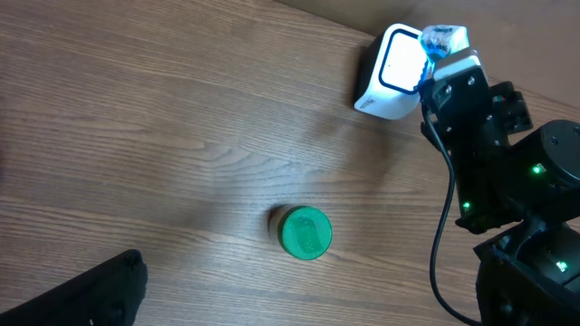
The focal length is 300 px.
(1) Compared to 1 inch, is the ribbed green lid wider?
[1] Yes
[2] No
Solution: 1
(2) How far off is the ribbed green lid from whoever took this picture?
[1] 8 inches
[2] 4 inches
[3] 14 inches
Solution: 3
